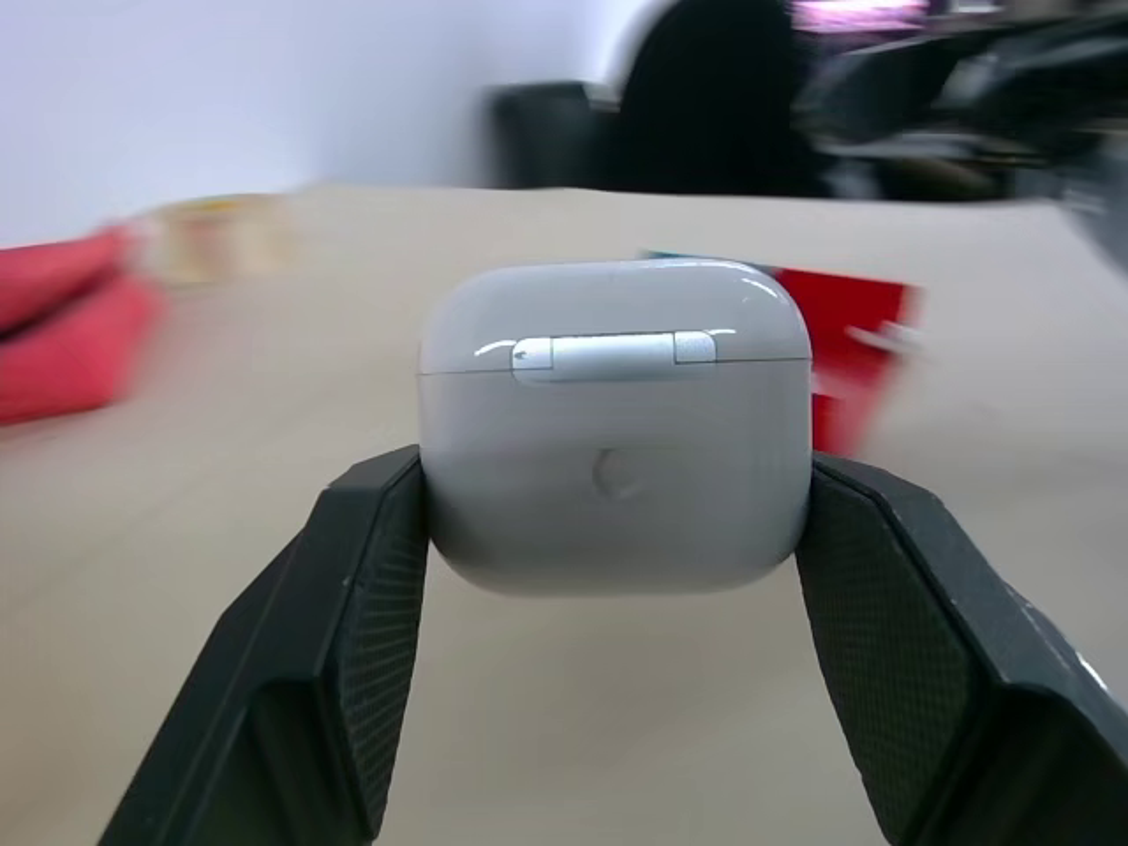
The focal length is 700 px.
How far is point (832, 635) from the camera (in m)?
0.084
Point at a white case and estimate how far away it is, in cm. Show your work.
Location: (617, 409)
Opposite edges: (422, 425), (809, 425)
Span in the image = 809 − 422 = 387 px
True span ≈ 4.9 cm
Depth = focal length × true span ÷ span in the image = 700 × 4.9 ÷ 387 = 8.9 cm
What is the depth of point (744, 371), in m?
0.085
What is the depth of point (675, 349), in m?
0.085
